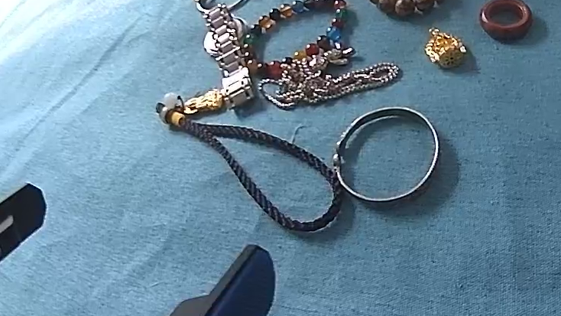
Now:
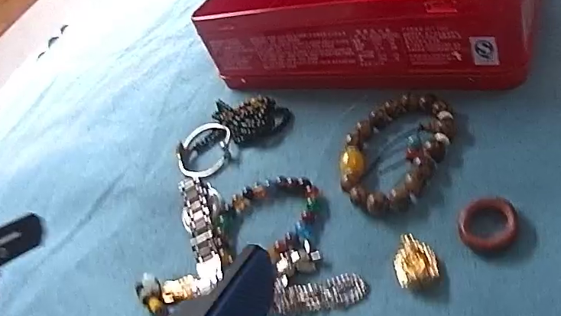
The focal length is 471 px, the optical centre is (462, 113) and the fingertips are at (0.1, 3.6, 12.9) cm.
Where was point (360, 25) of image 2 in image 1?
out of view
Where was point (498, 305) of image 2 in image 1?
[522, 74]
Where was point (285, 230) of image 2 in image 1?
[315, 36]
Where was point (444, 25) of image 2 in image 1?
out of view
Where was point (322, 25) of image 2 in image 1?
out of view
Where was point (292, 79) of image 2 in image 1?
out of view
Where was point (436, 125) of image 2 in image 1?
out of view
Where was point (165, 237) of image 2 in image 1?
[185, 65]
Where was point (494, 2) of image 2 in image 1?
out of view
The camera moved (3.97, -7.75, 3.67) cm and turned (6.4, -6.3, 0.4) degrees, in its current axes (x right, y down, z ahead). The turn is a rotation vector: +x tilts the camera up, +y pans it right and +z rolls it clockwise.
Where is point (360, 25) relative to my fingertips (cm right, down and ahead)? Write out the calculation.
Same point in image 1: out of view, so can't triangulate
Depth by eye ≈ 27.8 cm
Right of the camera ≈ -6.2 cm
Down from the camera ≈ -5.3 cm
Offset = (right, down, depth) - fingertips = (-6.2, -5.3, 27.8) - (0.1, 3.6, 12.9) = (-6.3, -8.9, 14.9) cm
Between the fingers? no
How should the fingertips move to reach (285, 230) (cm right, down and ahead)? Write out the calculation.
Same point in image 1: (315, 36)
Lens distortion: too large to triangulate
Depth by eye ≈ 24.0 cm
Right of the camera ≈ -9.7 cm
Down from the camera ≈ 6.4 cm
Offset = (right, down, depth) - fingertips = (-9.7, 6.4, 24.0) - (0.1, 3.6, 12.9) = (-9.8, 2.8, 11.1) cm
Between the fingers? no
